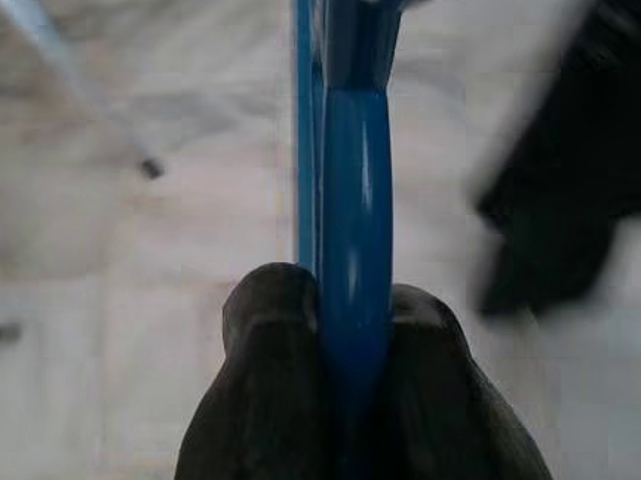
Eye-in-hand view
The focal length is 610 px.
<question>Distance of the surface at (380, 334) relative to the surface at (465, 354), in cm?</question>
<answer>1.0 centimeters</answer>
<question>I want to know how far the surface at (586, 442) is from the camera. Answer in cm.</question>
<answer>73.2 centimeters</answer>
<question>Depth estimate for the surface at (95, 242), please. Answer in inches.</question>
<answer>35.9 inches</answer>
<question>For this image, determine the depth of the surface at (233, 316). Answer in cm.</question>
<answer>8.5 centimeters</answer>
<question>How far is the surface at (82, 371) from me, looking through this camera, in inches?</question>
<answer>32.8 inches</answer>
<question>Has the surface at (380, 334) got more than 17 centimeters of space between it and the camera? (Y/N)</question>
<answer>N</answer>
